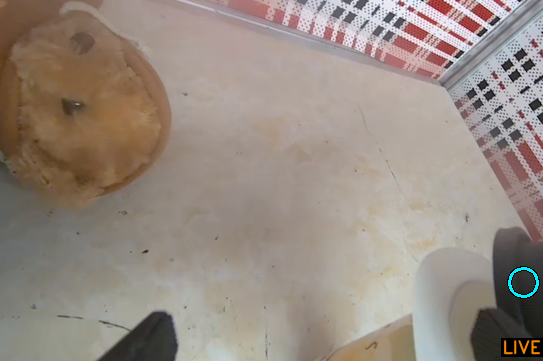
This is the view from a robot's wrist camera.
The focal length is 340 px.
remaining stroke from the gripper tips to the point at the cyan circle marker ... 1.8 inches
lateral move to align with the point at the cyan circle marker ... 3.4 inches to the right
